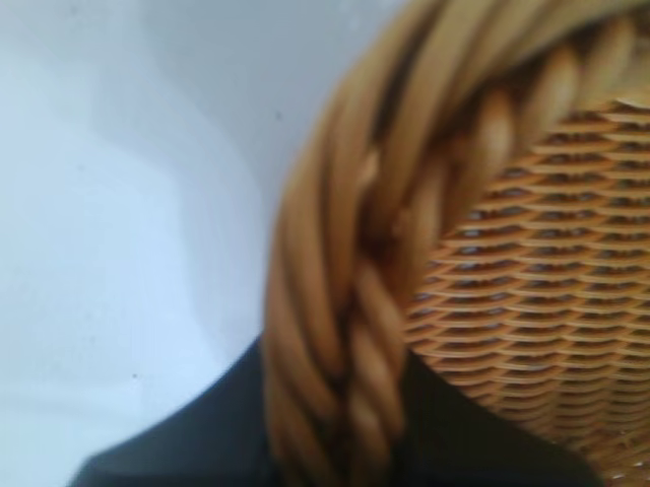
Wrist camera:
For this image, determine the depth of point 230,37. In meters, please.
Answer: 0.129 meters.
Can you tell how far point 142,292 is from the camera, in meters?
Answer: 0.152 meters.
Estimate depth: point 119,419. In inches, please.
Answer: 6.7 inches.
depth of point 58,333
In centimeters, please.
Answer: 15.3 centimeters.
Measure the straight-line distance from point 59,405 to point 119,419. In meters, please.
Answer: 0.018 meters.
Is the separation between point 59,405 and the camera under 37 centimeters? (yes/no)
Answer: Yes.
